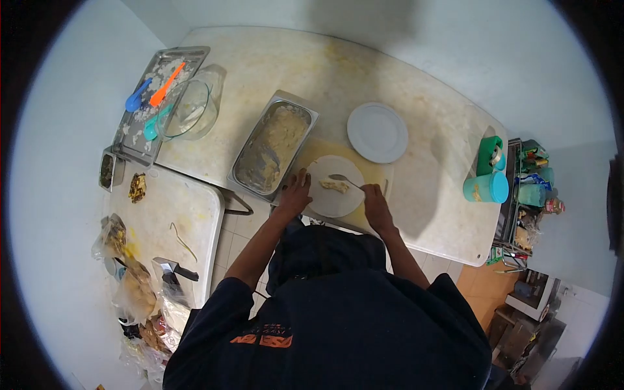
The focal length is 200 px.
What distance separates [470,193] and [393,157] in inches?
15.43

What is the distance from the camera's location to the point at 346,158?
26.24 inches

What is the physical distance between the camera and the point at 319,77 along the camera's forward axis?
2.108 feet

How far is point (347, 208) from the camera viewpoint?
0.646 metres

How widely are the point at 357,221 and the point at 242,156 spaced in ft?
1.417

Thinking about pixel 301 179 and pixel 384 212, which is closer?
pixel 384 212

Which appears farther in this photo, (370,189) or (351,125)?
(351,125)

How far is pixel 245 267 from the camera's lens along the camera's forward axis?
1.196 ft

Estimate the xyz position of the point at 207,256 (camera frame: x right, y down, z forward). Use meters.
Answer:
(-0.411, 0.199, 0.657)

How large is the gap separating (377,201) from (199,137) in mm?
653

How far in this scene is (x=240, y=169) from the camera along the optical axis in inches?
24.44

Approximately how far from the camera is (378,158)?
26.05 inches

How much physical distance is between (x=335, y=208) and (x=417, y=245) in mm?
345

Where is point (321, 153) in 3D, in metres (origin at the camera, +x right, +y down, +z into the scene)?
(0.017, -0.169, 0.667)

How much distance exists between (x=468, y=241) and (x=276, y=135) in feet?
2.918

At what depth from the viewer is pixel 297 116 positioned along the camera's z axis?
658 mm

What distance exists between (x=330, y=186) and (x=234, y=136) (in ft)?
1.319

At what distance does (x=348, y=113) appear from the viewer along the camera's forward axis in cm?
65.6

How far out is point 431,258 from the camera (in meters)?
1.477

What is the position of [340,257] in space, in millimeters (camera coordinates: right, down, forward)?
(58, 128, 456)
